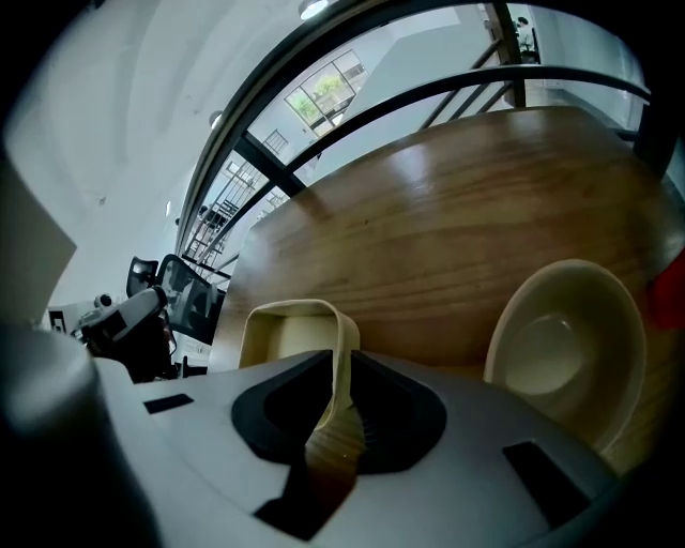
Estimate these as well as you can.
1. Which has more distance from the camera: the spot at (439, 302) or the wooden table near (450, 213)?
The wooden table near (450, 213) is further.
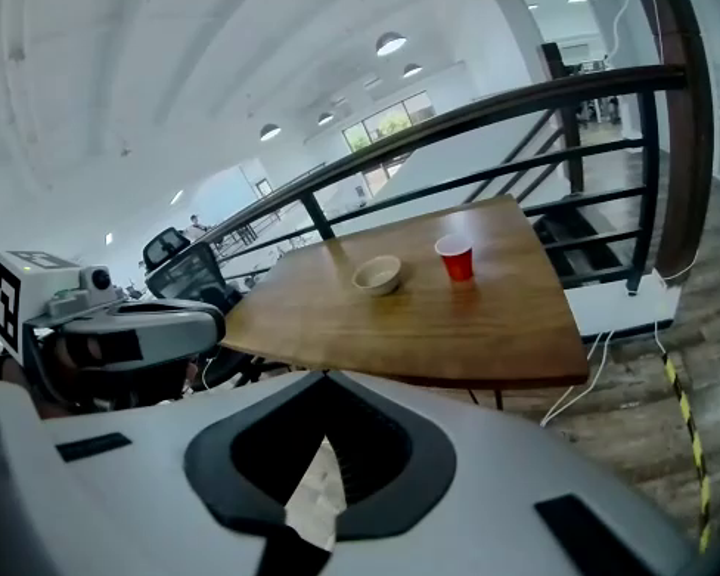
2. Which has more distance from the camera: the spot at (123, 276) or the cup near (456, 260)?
The spot at (123, 276) is further.
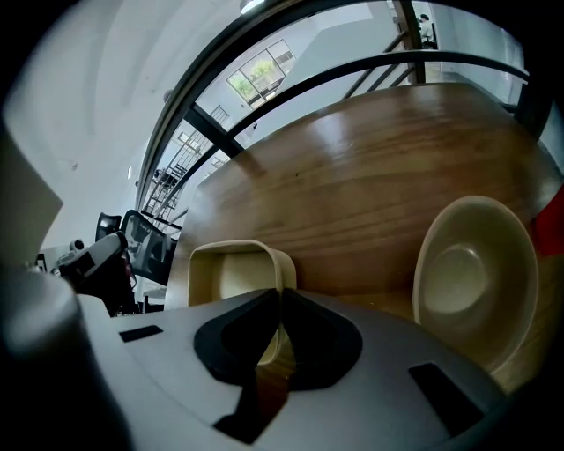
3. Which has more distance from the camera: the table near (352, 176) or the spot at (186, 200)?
The spot at (186, 200) is further.
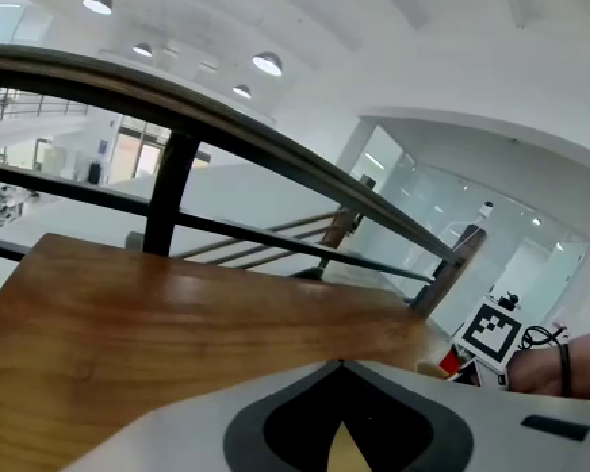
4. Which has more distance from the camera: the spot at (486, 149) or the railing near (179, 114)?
The spot at (486, 149) is further.
